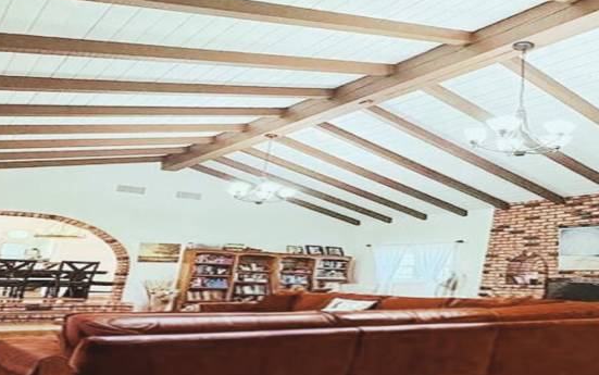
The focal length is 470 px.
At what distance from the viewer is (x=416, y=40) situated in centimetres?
410

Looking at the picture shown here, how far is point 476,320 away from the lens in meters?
3.15

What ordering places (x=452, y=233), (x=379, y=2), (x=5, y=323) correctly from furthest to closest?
(x=452, y=233)
(x=5, y=323)
(x=379, y=2)

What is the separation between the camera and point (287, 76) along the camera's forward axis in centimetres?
489

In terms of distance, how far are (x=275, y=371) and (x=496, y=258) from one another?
7825mm

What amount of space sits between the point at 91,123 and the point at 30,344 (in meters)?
4.09

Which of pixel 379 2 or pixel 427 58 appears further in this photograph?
pixel 427 58

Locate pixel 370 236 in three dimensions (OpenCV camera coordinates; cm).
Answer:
(163, 117, 1120)

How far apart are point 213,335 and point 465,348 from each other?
5.79 ft

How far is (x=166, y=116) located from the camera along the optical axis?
551 centimetres

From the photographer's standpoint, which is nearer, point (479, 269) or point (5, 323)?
point (5, 323)

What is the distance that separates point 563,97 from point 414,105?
5.06ft

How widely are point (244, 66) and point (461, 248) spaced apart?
7.08 m

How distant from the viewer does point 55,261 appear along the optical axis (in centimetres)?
1070

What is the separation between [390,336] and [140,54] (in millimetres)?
2656

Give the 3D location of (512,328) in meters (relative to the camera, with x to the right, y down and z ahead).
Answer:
(1.43, 0.96, 3.27)

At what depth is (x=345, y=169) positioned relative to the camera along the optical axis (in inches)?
324

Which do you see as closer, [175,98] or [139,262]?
[175,98]

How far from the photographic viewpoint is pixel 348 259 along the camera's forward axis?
11269mm

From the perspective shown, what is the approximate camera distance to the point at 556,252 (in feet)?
27.3

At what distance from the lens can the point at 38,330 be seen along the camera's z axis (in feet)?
19.8

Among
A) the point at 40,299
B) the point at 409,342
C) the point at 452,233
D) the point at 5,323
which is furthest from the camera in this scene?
the point at 452,233

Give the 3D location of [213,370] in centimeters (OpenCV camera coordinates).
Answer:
(-39, 82, 203)
